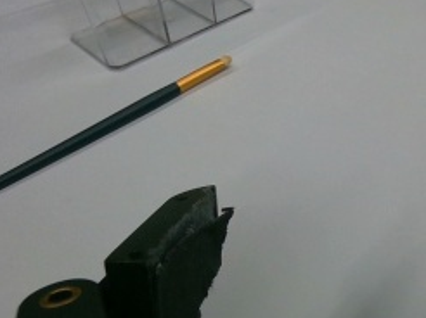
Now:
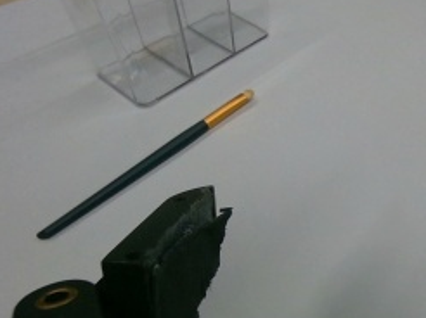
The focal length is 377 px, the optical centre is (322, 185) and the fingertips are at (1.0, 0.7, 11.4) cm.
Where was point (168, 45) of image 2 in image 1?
[148, 14]
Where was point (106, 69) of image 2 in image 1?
[80, 34]
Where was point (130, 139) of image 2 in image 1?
[98, 100]
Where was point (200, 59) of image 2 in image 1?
[179, 28]
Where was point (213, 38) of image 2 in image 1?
[196, 9]
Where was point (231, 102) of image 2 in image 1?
[206, 67]
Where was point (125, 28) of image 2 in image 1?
out of view
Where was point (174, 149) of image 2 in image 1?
[142, 110]
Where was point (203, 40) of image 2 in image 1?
[185, 11]
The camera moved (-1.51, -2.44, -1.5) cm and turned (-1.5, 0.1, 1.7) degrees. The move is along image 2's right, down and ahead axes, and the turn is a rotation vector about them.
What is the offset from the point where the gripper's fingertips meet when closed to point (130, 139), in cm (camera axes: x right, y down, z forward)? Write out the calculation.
Same point in image 1: (98, 100)
Lens distortion: small
Corrected for the turn = (98, 100) rotated by (1.5, -0.1, -1.7) degrees = (93, 96)
Shift in y = 96 - 139 = -43 px
Pixels from centre = 96 - 185 = -89 px
Depth = (focal length * move down - pixels from centre * move ahead) / shift = (377 * (-2.44) - (-89) * (-1.5)) / (-43) = (-919.88 - 133.5) / (-43) = -1053.38 / (-43) = 24.5 cm
Right of the camera = (x - centre x) * depth / focal length = (130 - 322) * 24.5 / 377 = -12.5 cm
Down from the camera = (y - centre y) * depth / focal length = (139 - 185) * 24.5 / 377 = -3.0 cm
Offset = (right, down, depth) - fingertips = (-12.5, -3.0, 24.5) - (1.0, 0.7, 11.4) = (-13.5, -3.7, 13.1) cm
Is that point where the fingertips would close? no
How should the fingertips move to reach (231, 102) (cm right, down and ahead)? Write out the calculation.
Same point in image 1: (206, 67)
Lens distortion: small
Corrected for the turn = (206, 67) rotated by (1.5, -0.1, -1.7) degrees = (201, 60)
Shift in y = 60 - 102 = -42 px
Pixels from centre = 60 - 185 = -125 px
Depth = (focal length * move down - pixels from centre * move ahead) / shift = (377 * (-2.44) - (-125) * (-1.5)) / (-42) = (-919.88 - 187.5) / (-42) = -1107.38 / (-42) = 26.4 cm
Right of the camera = (x - centre x) * depth / focal length = (231 - 322) * 26.4 / 377 = -6.4 cm
Down from the camera = (y - centre y) * depth / focal length = (102 - 185) * 26.4 / 377 = -5.8 cm
Offset = (right, down, depth) - fingertips = (-6.4, -5.8, 26.4) - (1.0, 0.7, 11.4) = (-7.4, -6.5, 15.0) cm
Is that point where the fingertips would close? no
